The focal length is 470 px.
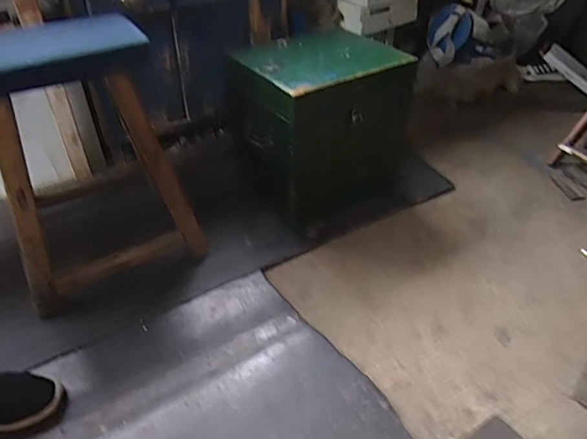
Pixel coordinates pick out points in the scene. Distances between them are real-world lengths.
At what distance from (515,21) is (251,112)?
1003mm

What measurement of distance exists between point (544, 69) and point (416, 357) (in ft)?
3.95

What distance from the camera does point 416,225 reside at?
1194mm

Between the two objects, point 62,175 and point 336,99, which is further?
point 62,175

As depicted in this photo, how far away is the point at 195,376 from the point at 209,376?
2.5 centimetres

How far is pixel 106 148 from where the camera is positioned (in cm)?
127.1

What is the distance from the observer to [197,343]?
91.4cm

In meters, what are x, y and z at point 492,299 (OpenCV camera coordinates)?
(0.436, 0.176, 1.021)

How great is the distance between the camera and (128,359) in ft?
2.93

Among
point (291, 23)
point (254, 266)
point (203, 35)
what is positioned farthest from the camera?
point (291, 23)

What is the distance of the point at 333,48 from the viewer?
1.05 meters

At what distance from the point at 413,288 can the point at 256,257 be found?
0.36m

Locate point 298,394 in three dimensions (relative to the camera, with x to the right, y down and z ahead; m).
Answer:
(0.009, 0.313, 0.835)

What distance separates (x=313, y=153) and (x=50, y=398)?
676 millimetres

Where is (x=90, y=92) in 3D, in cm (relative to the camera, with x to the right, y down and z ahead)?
(-51.0, -32.0, 117.5)

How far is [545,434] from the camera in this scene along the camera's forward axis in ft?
2.57

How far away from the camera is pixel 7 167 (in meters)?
0.79

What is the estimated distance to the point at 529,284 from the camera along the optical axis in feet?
3.44

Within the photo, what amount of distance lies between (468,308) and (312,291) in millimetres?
338

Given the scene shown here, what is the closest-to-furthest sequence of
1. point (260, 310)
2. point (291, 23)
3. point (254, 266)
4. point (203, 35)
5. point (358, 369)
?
1. point (358, 369)
2. point (260, 310)
3. point (254, 266)
4. point (203, 35)
5. point (291, 23)

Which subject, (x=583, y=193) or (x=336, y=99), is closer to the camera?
(x=336, y=99)

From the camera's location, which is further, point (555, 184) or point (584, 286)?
point (555, 184)

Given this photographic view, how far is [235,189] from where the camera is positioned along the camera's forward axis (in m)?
1.50
